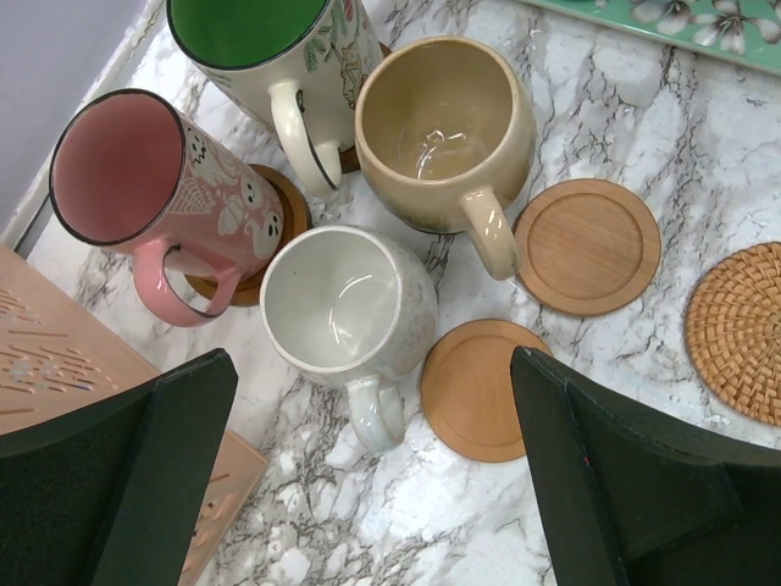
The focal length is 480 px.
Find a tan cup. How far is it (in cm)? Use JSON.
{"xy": [446, 133], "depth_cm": 32.8}
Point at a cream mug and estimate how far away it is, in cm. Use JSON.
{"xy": [348, 299], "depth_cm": 32.4}
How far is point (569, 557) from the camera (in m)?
0.104
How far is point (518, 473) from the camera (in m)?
0.299
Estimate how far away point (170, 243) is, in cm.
25.2
